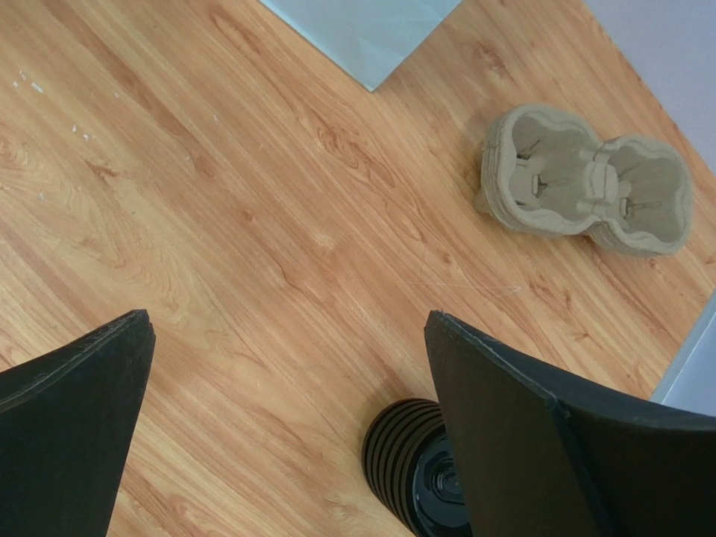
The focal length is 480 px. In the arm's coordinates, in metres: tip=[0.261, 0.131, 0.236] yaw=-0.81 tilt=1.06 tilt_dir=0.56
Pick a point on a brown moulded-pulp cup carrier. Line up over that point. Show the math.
Brown moulded-pulp cup carrier: at (588, 185)
Going straight down, the gripper lands at: (196, 331)
Error right in the image ≈ 0.318 m
Error up in the image ≈ 0.121 m
Image right, in the arm's axes = (cos(yaw), sin(yaw)) = (cos(-0.81), sin(-0.81)) = (0.689, -0.724)
Image up, in the arm's axes = (-sin(yaw), cos(yaw)) = (0.724, 0.689)
Move = error right * image right + error up * image up = 0.318 * (0.689, -0.724) + 0.121 * (0.724, 0.689) = (0.307, -0.147) m
Target = tip + move = (0.261, 0.131) + (0.307, -0.147) = (0.568, -0.016) m
Distance to move = sqrt(0.307^2 + (-0.147)^2) = 0.340 m
Lined up before moving (within 0.02 m)? 0.340 >= 0.02, so no
